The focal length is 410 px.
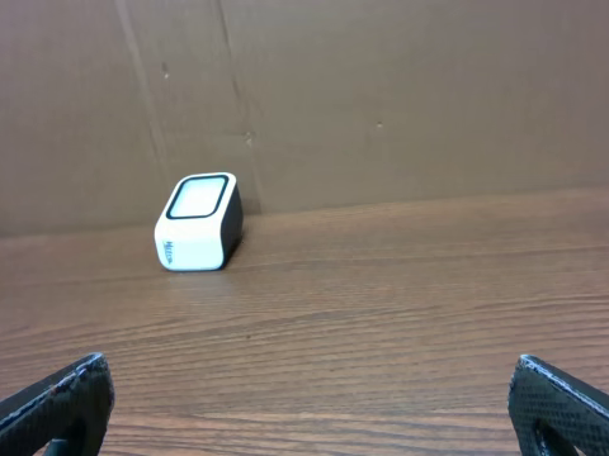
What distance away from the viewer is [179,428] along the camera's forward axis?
30.9 centimetres

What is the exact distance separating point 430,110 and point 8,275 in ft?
2.11

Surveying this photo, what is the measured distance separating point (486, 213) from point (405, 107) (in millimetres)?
181

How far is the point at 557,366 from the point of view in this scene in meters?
0.31

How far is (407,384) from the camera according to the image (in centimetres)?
31.4

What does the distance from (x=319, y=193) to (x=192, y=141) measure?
209mm

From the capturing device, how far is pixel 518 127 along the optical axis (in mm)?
553

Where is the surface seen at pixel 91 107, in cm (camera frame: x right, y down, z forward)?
(-32.3, -18.4, 62.4)

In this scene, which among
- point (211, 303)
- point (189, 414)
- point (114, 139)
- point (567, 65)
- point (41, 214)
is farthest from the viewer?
point (41, 214)

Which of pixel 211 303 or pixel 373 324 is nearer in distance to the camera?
pixel 373 324

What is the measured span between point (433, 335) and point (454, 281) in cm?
8.5

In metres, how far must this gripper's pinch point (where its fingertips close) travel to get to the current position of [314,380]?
0.25

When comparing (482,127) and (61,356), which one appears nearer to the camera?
(61,356)

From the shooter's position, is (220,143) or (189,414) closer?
(189,414)

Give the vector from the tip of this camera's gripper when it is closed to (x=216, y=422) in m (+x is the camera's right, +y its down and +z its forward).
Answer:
(-0.067, 0.112, 0.215)

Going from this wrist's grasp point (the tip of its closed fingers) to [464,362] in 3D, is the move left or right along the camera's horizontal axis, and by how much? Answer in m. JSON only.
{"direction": "right", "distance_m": 0.127}

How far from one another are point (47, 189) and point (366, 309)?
59.5cm

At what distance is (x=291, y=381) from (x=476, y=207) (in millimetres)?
371

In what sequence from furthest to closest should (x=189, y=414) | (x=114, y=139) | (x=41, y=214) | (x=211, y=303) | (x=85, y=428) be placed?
1. (x=41, y=214)
2. (x=114, y=139)
3. (x=211, y=303)
4. (x=189, y=414)
5. (x=85, y=428)

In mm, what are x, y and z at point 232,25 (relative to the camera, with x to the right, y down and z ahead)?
(-96, -272, 549)

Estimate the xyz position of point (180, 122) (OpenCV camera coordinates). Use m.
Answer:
(-0.185, -0.159, 0.616)

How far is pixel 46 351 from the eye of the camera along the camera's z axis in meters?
0.42

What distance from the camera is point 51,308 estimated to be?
0.49m

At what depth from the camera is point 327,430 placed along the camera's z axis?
289 mm

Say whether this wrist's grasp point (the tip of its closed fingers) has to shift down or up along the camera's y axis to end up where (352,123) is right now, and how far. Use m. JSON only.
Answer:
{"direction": "up", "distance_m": 0.183}

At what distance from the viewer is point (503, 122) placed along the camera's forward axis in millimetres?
554

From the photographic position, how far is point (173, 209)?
0.53 meters
